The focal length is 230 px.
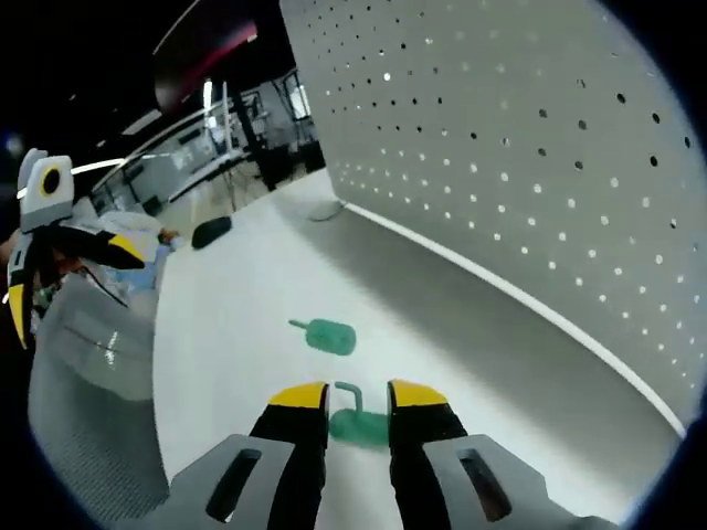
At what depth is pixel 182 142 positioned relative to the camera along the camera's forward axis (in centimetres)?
360.3

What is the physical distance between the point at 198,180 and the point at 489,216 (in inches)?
28.78

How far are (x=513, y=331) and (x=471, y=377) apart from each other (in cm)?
5.3

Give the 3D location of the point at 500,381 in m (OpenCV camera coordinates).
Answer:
(0.100, 0.076, 0.129)

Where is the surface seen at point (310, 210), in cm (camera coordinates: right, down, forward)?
(-8.0, -10.7, 38.4)

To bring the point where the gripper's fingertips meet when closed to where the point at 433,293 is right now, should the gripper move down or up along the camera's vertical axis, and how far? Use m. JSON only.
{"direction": "up", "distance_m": 0.037}

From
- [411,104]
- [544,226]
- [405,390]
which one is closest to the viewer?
[405,390]

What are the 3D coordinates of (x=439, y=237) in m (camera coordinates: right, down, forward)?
(0.083, -0.036, 0.227)

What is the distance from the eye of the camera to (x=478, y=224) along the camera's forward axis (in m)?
0.174

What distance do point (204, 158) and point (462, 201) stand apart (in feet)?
18.255

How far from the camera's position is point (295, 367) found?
6.85 inches

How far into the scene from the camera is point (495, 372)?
13.5 centimetres

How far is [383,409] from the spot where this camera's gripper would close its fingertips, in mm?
37

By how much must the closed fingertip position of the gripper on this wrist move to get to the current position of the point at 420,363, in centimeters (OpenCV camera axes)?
(3.4, 1.1, 2.9)

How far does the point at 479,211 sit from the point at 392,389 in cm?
14.8

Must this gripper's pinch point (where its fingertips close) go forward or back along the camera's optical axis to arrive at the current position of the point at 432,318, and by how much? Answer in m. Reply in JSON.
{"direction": "forward", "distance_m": 0.055}

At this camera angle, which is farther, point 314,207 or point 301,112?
point 301,112

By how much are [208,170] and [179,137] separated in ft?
17.843

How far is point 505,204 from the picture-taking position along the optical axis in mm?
142

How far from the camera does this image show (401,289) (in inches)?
8.38

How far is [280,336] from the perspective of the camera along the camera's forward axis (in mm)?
201

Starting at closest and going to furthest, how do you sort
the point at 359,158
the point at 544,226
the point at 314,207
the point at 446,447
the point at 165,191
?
the point at 446,447 → the point at 544,226 → the point at 359,158 → the point at 314,207 → the point at 165,191

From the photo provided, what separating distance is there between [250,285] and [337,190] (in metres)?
0.196

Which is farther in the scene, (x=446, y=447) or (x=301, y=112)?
(x=301, y=112)

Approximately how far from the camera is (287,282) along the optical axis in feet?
0.839

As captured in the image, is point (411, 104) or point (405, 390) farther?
point (411, 104)

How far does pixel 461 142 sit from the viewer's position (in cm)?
14.2
